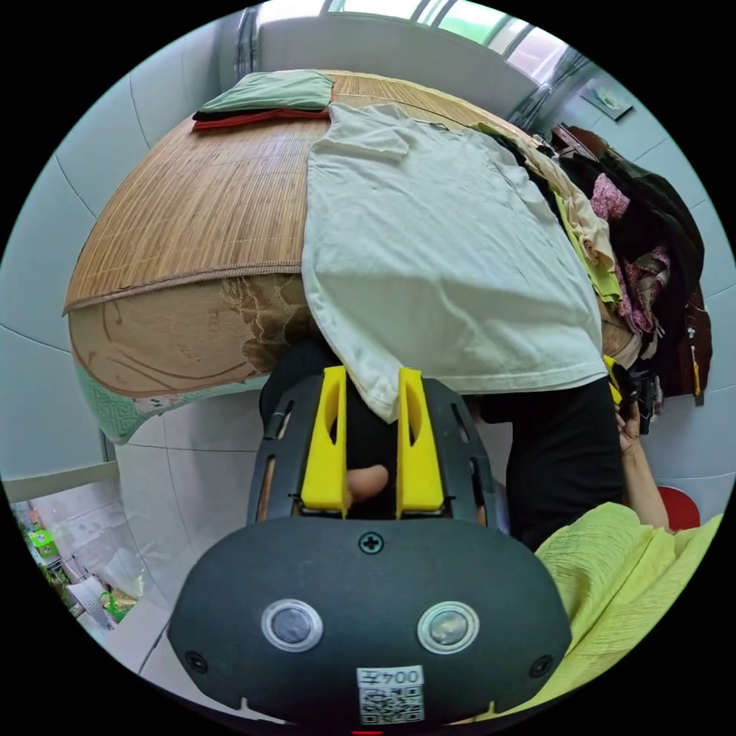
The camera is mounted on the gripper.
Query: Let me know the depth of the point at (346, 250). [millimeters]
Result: That's 210 mm.
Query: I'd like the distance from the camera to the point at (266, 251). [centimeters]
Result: Depth: 19.3 cm.
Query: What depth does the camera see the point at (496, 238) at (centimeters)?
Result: Roughly 27.5 cm from the viewpoint.
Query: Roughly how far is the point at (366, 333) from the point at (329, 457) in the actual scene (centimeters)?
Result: Roughly 17.6 cm in a straight line.
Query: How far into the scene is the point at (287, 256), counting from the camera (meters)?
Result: It's roughly 0.197 m from the lens.
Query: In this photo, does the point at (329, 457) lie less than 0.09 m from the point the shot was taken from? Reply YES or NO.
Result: YES.
